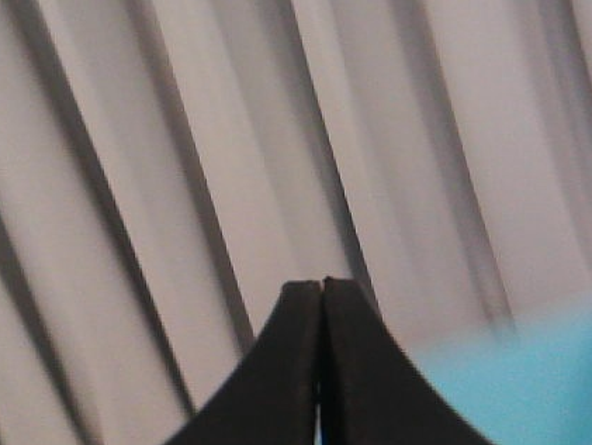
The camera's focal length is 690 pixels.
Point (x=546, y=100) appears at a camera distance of 0.601 m.
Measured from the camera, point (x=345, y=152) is 0.625 m away.
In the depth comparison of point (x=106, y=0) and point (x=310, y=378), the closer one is point (x=310, y=378).
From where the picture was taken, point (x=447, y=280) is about 0.669 m away.
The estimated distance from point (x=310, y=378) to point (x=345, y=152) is 0.547 m.
